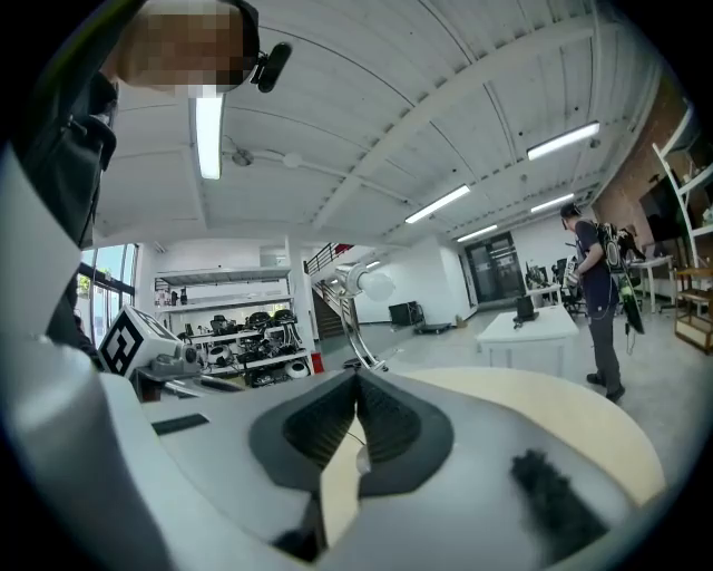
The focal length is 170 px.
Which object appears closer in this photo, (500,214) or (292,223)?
(292,223)

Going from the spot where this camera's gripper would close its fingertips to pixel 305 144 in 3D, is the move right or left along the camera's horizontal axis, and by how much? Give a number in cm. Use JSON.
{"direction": "left", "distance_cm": 59.3}

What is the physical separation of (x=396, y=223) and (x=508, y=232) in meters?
3.855

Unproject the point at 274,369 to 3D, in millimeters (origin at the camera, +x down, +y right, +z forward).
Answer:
(1273, -1304, 2256)

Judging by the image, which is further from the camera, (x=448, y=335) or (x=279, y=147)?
(x=448, y=335)

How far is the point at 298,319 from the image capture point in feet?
8.674

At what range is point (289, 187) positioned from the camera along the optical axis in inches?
82.99

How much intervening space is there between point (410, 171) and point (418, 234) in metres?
2.694

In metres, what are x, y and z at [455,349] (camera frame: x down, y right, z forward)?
(1.204, 1.816, 2.845)

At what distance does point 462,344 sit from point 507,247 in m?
3.752

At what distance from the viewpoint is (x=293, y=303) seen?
2.774 meters

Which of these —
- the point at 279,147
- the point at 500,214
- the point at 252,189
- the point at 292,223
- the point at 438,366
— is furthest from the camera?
the point at 500,214

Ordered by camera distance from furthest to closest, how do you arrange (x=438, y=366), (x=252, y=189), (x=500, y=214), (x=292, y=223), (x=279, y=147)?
(x=500, y=214)
(x=292, y=223)
(x=438, y=366)
(x=252, y=189)
(x=279, y=147)

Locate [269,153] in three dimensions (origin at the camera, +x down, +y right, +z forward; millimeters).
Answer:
(-1374, -936, 1336)

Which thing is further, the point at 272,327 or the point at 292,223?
the point at 292,223

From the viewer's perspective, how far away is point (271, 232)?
108.93 inches

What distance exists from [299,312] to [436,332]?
141.56 inches

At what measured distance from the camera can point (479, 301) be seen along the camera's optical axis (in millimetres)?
4897

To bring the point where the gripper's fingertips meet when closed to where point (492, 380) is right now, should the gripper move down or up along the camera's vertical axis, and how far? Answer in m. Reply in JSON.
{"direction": "down", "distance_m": 0.306}

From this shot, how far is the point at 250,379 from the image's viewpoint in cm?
187.1

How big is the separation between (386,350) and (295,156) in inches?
152.35

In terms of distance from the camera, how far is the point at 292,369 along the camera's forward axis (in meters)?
2.191

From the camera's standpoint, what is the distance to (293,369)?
7.337ft

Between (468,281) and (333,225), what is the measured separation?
462.3 cm

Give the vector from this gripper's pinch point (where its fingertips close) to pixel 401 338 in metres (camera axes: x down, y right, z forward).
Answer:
(1.367, 1.148, 4.299)

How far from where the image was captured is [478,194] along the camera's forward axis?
2912mm

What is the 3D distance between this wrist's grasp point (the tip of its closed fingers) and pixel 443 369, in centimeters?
81.3
